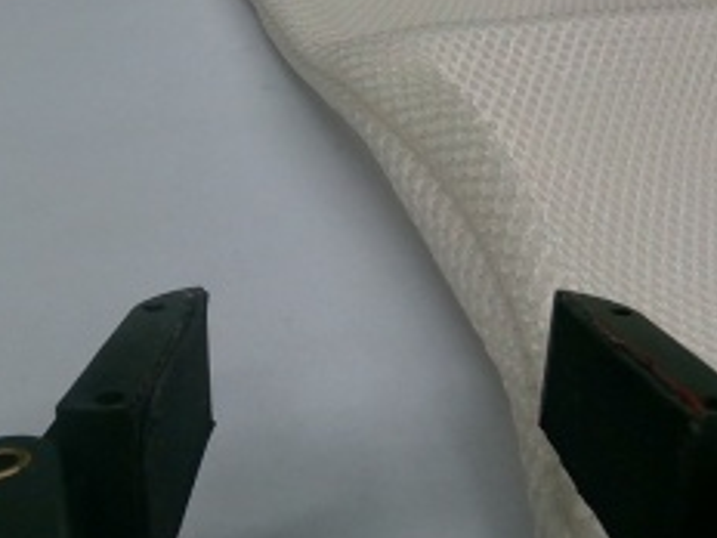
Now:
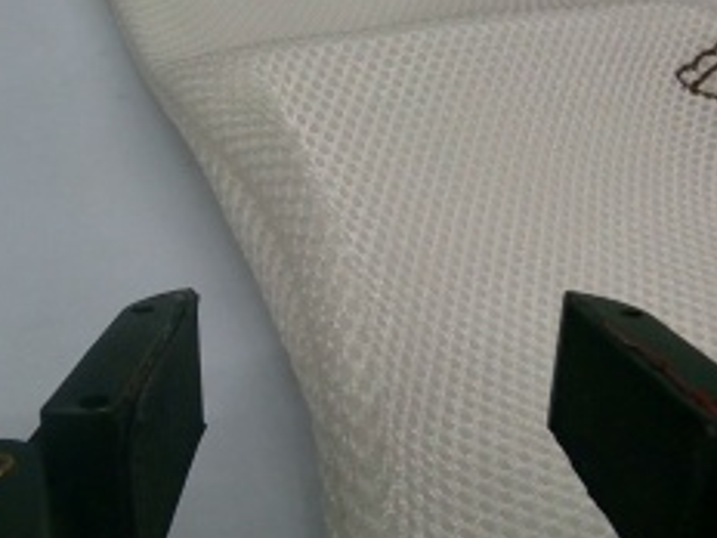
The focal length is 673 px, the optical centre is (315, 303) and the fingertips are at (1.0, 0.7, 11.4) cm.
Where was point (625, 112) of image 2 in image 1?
out of view
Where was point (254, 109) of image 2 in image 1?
[427, 82]
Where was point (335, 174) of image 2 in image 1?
[507, 147]
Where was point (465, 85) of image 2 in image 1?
[625, 73]
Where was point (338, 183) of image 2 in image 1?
[511, 155]
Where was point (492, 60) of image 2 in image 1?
[651, 50]
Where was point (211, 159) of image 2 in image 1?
[378, 132]
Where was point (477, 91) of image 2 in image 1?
[637, 79]
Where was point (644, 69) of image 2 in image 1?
out of view
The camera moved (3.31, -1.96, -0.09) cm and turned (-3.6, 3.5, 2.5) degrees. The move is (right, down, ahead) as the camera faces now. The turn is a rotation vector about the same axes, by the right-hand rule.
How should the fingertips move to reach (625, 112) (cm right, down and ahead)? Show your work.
Same point in image 1: out of view, so can't triangulate
Depth by eye ≈ 21.6 cm
Right of the camera = (x - centre x) × depth / focal length = (625 - 315) × 21.6 / 673 = 9.9 cm
Down from the camera = (y - centre y) × depth / focal length = (112 - 303) × 21.6 / 673 = -6.1 cm
Offset = (right, down, depth) - fingertips = (9.9, -6.1, 21.6) - (1.0, 0.7, 11.4) = (8.9, -6.8, 10.2) cm
Between the fingers? no
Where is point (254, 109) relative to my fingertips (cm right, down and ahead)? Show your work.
Same point in image 1: (427, 82)
Lens distortion: small
With the camera's turn undone = (427, 82) rotated by (3.6, -3.5, -2.5) degrees = (376, 32)
Disparity in x = 376 - 254 = 122 px
Pixels from centre = 376 - 315 = 61 px
Depth = (focal length × move right - pixels from centre × move ahead) / disparity = (673 × 3.31 - 61 × (-0.09)) / 122 = (2227.63 - (-5.49)) / 122 = 2233.12 / 122 = 18.3 cm
Right of the camera = (x - centre x) × depth / focal length = (254 - 315) × 18.3 / 673 = -1.7 cm
Down from the camera = (y - centre y) × depth / focal length = (109 - 303) × 18.3 / 673 = -5.3 cm
Offset = (right, down, depth) - fingertips = (-1.7, -5.3, 18.3) - (1.0, 0.7, 11.4) = (-2.7, -6.0, 6.9) cm
Between the fingers? no
